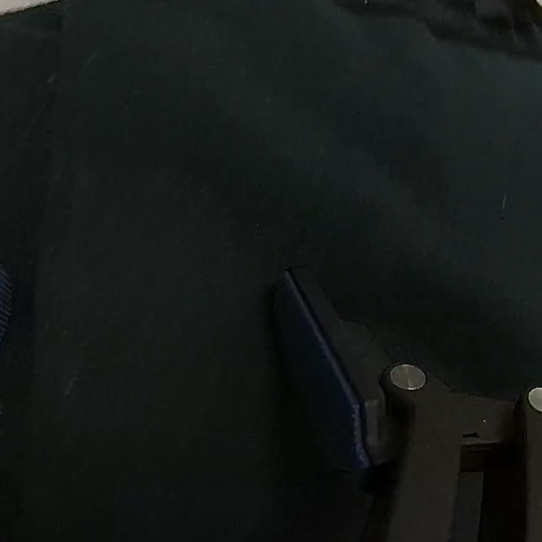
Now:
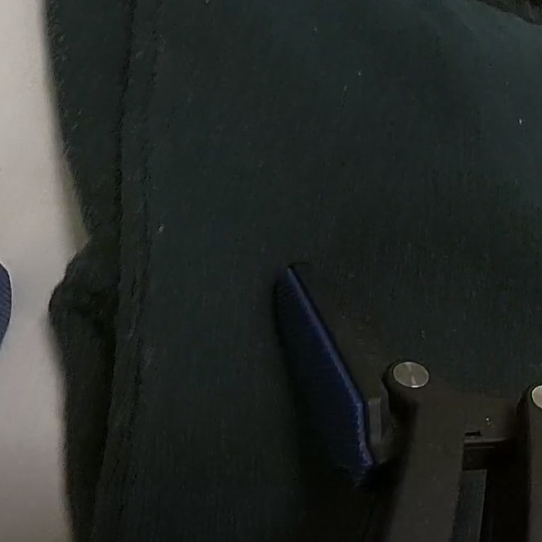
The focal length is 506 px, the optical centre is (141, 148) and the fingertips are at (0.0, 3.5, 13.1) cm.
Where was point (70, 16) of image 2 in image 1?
out of view
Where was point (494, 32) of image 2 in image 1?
[475, 82]
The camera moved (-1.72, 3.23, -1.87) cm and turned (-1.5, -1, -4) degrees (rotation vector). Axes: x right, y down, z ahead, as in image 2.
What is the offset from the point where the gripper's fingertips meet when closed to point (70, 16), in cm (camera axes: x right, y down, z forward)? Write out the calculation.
Same point in image 1: out of view, so can't triangulate
Estimated depth: about 15.9 cm
Right of the camera: about -2.3 cm
Down from the camera: about -4.3 cm
Offset = (right, down, depth) - fingertips = (-2.3, -4.3, 15.9) - (0.0, 3.5, 13.1) = (-2.3, -7.8, 2.8) cm
Between the fingers? no
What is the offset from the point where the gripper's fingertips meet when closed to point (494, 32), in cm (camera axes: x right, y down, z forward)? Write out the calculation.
Same point in image 1: (475, 82)
Lens distortion: too large to triangulate
Estimated depth: about 19.4 cm
Right of the camera: about 16.9 cm
Down from the camera: about -5.6 cm
Offset = (right, down, depth) - fingertips = (16.9, -5.6, 19.4) - (0.0, 3.5, 13.1) = (16.9, -9.1, 6.3) cm
Between the fingers? no
